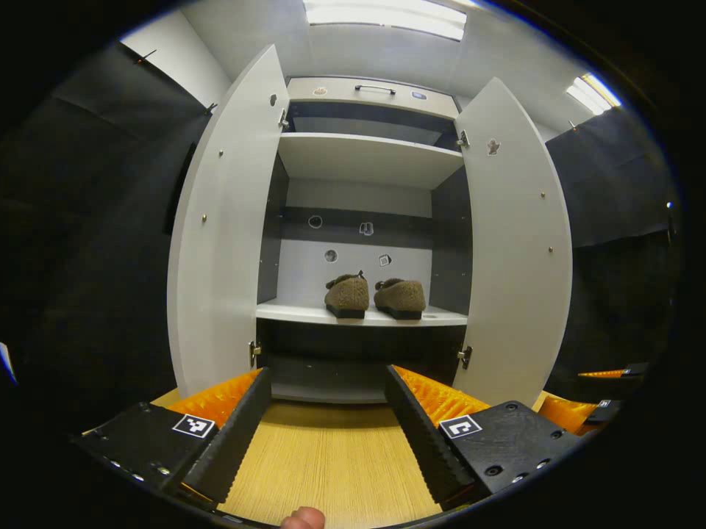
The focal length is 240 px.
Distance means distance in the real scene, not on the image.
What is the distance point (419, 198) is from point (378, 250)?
25.0cm

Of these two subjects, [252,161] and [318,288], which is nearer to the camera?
[252,161]

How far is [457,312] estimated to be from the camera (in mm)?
540

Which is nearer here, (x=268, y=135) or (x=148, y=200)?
(x=268, y=135)

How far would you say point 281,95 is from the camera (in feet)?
1.29

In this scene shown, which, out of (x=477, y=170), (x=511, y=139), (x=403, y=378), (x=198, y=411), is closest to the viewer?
(x=198, y=411)

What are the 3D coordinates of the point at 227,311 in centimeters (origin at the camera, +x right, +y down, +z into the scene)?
(-17.5, 7.4, 28.9)

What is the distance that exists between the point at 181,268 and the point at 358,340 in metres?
0.60

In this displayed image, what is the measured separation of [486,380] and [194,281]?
0.51m

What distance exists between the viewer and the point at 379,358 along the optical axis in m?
0.67

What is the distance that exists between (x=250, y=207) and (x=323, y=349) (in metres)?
0.52

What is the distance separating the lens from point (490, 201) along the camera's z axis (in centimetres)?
41.0

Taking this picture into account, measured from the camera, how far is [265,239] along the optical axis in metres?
0.53

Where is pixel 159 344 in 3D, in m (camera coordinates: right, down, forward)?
(-0.736, 0.348, 0.620)

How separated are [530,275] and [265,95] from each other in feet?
1.91

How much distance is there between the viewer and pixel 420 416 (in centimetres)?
8.3

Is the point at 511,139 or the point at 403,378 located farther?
the point at 511,139

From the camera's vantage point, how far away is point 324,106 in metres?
0.52

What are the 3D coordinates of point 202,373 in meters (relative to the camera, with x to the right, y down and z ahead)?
(-0.169, 0.142, 0.200)

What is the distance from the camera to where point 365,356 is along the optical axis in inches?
26.88

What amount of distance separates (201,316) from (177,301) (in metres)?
0.06

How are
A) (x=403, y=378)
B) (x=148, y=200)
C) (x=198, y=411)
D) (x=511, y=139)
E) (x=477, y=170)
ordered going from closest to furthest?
(x=198, y=411) → (x=403, y=378) → (x=511, y=139) → (x=477, y=170) → (x=148, y=200)

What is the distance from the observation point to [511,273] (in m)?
0.35
